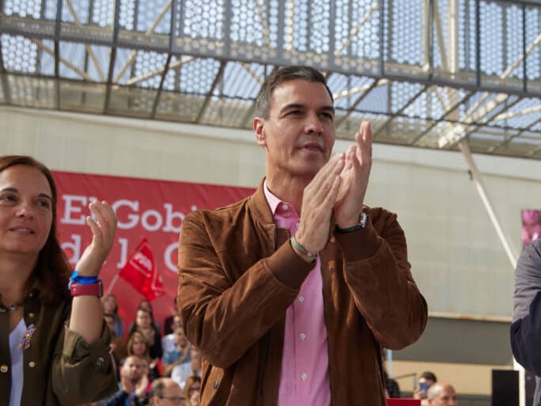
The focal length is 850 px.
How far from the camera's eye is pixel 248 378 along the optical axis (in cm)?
217

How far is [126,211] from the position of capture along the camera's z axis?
10.6 metres

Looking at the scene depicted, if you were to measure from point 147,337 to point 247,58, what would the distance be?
10.9ft

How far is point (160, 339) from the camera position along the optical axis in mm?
10016

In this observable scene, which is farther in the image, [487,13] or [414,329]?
[487,13]

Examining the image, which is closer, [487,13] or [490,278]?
[487,13]

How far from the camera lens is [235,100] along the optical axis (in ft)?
31.1

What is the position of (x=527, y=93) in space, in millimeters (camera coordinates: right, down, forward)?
(2742, -1165, 8923)

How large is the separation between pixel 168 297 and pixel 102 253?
798 centimetres

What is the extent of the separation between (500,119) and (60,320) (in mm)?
7985

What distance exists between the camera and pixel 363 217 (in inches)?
83.7

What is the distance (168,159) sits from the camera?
517 inches

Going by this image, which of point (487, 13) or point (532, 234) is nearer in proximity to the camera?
point (487, 13)

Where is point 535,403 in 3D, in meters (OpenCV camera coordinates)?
(0.80, 0.61, 2.52)

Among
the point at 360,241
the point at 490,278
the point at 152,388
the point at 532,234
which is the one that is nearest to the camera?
the point at 360,241

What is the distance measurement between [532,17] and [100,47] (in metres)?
4.66

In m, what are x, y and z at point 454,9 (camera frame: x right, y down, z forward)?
(2.03, -2.13, 9.33)

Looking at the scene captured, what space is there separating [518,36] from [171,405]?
5547 mm

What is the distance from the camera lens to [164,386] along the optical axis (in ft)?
21.2

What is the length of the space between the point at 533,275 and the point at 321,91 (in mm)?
901

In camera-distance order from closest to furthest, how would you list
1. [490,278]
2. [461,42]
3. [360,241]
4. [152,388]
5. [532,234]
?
[360,241], [152,388], [461,42], [532,234], [490,278]

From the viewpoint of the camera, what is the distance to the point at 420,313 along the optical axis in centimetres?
228

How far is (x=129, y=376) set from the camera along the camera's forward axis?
7863mm
